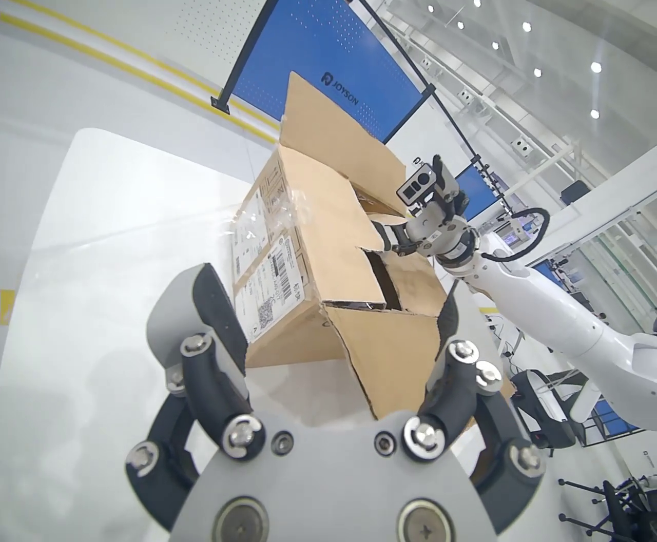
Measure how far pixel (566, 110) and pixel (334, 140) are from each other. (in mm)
They're about 7106 mm apart.

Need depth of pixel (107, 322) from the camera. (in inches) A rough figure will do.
Close to 9 in.

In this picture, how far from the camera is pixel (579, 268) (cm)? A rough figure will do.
Pixel (579, 268) sits about 468 cm away.

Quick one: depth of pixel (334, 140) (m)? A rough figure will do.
0.39 m.

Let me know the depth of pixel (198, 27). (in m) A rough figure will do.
1.41 m from the camera.

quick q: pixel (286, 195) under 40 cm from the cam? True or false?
true

